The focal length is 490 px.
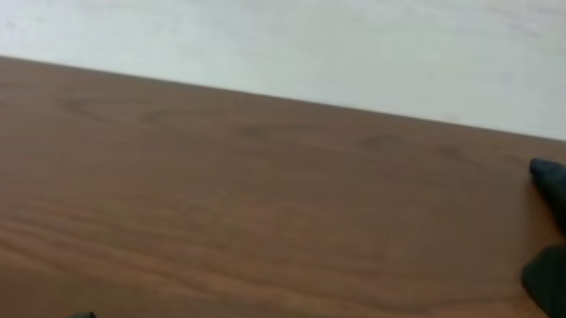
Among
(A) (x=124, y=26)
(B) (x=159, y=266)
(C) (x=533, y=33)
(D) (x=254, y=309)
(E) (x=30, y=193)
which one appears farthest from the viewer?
(A) (x=124, y=26)

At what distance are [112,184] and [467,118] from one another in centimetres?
40.2

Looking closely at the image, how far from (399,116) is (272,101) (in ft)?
0.518

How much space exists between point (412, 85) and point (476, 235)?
0.234 metres

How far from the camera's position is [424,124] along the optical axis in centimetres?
58.3

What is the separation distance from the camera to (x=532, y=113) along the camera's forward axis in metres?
0.557

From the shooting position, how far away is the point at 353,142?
0.532 m

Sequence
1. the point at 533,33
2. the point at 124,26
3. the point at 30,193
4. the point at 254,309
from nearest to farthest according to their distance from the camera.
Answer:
the point at 254,309, the point at 30,193, the point at 533,33, the point at 124,26

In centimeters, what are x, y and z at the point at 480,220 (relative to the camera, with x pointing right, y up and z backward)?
(17.5, -5.5, -41.6)

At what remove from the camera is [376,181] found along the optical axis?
466mm

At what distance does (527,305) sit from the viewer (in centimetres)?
33.0

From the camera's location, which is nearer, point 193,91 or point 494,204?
point 494,204

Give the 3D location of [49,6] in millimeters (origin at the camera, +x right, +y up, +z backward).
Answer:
(-278, 183, -627)

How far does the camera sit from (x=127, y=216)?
1.312ft

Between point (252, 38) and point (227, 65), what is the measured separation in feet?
0.160

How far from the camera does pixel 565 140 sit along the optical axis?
0.564 meters

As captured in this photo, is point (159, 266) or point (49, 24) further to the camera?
point (49, 24)

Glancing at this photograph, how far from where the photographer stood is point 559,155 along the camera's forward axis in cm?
53.1

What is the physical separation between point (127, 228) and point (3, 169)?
5.55 inches

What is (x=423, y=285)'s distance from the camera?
1.126 feet

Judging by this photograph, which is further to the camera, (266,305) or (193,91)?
(193,91)

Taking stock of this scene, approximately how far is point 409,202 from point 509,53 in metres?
0.233

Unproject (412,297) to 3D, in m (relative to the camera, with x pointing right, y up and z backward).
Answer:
(0.091, -0.097, -0.333)
